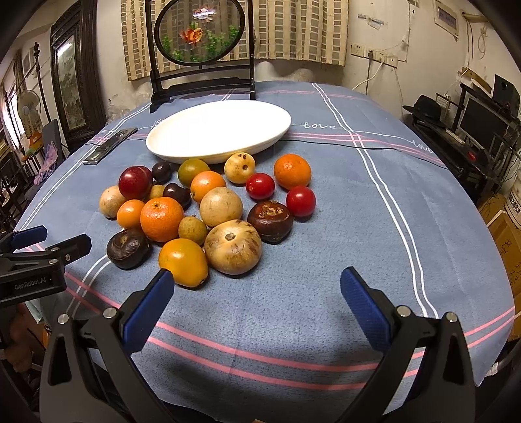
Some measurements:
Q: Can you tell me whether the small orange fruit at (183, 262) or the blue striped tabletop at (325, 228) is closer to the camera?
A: the small orange fruit
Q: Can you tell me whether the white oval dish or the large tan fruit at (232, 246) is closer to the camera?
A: the large tan fruit
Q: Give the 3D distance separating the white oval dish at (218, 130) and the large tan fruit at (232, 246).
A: 27.8 centimeters
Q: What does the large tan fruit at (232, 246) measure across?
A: 4.4 centimeters
